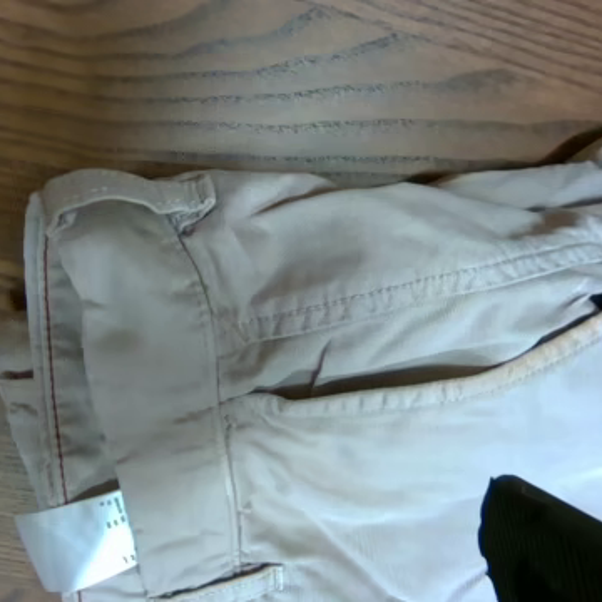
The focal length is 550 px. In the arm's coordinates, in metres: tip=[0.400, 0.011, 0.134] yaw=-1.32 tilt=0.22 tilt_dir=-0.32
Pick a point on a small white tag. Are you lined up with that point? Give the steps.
Small white tag: at (77, 537)
Spot straight below the gripper: (187, 313)
Error right in the image ≈ -0.043 m
Error up in the image ≈ -0.084 m
Image right, in the arm's axes = (cos(yaw), sin(yaw)) = (cos(-1.32), sin(-1.32)) = (0.248, -0.969)
Image up, in the arm's axes = (-sin(yaw), cos(yaw)) = (0.969, 0.248)
Move = error right × image right + error up × image up = -0.043 × (0.248, -0.969) + (-0.084) × (0.969, 0.248) = (-0.092, 0.021) m
Target = tip + move = (0.400, 0.011) + (-0.092, 0.021) = (0.308, 0.032) m
Length of the move = √((-0.092)² + 0.021²) = 0.094 m
Lined up (within 0.02 m)? 0.094 ≥ 0.02, so no
